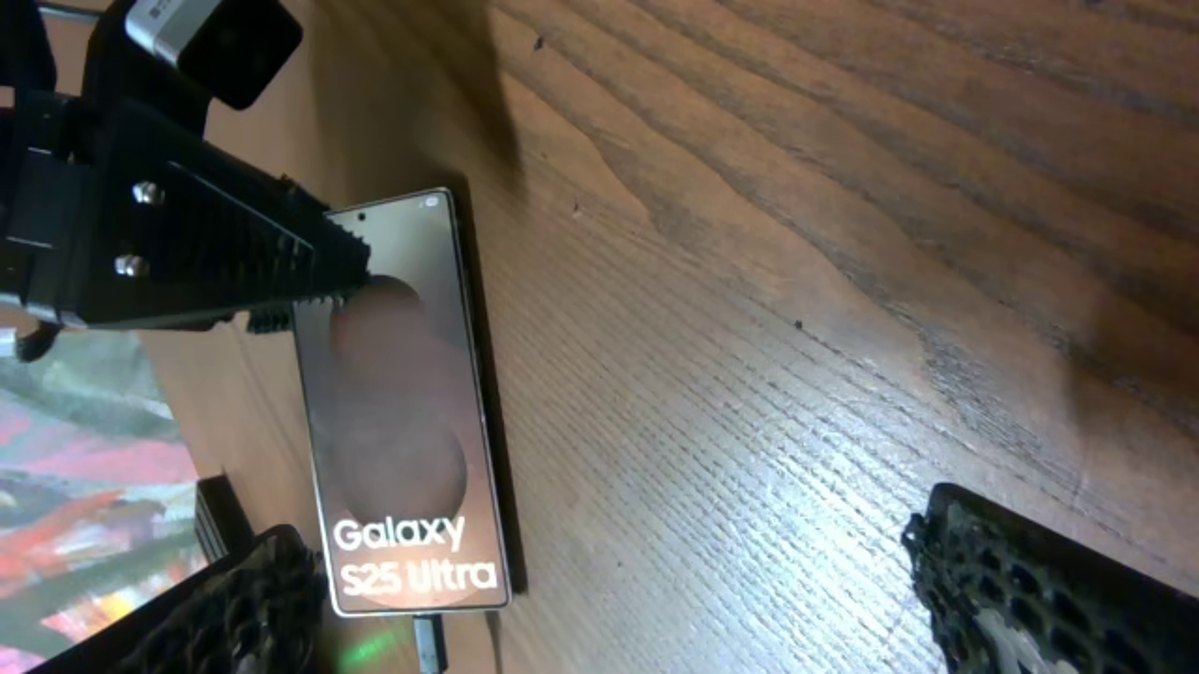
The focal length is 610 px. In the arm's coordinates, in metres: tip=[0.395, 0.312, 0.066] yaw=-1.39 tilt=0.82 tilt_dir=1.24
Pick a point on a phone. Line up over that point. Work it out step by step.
Phone: pixel (384, 345)
Going straight down, the gripper lands at: (801, 463)
Gap right in the picture ~ -0.160 m
Gap up in the picture ~ 0.020 m
Picture right, in the arm's axes = (cos(yaw), sin(yaw)) = (cos(-1.39), sin(-1.39)) = (0.180, -0.984)
Picture up, in the arm's axes = (-sin(yaw), cos(yaw)) = (0.984, 0.180)
Move = gap right * picture right + gap up * picture up = -0.160 * (0.180, -0.984) + 0.020 * (0.984, 0.180) = (-0.009, 0.161) m
Target = tip + move = (0.395, 0.312) + (-0.009, 0.161) = (0.386, 0.473) m
Length of the move = sqrt((-0.009)**2 + 0.161**2) = 0.161 m
Lined up before the move (within 0.02 m)? 0.161 >= 0.02, so no
